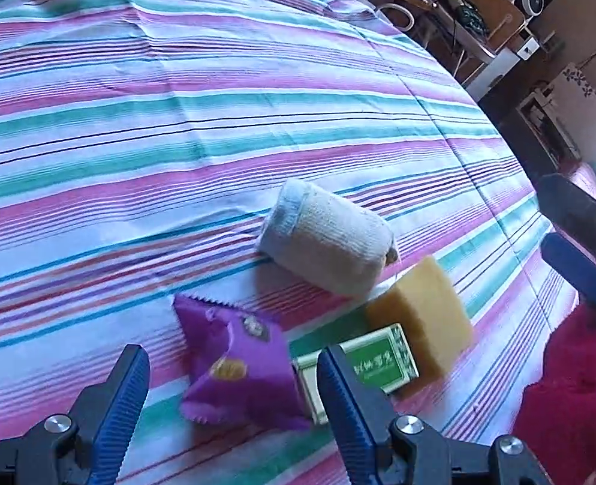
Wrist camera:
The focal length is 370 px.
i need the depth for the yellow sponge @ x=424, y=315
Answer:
roughly 20.0cm
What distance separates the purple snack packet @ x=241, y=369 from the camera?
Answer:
roughly 13.5cm
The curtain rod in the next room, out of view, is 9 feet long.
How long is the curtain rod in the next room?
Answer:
9 feet
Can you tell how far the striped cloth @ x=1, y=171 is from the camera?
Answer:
roughly 14.8cm
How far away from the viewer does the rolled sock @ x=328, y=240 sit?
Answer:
roughly 18.8cm
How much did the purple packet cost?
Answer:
I can't tell its price from the photo.
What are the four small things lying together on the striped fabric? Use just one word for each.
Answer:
Packet, box, sponge, roll
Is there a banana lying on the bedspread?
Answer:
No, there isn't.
